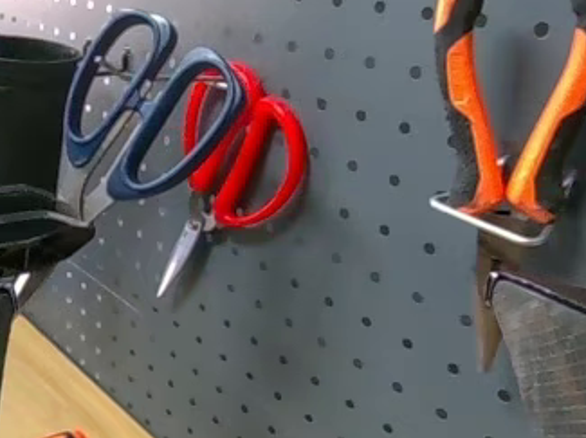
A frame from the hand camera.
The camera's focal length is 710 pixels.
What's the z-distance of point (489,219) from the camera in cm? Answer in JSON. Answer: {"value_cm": 27.2}
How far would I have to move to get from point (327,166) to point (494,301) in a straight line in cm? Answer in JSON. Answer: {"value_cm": 24.3}
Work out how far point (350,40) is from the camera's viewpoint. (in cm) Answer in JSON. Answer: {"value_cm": 33.2}
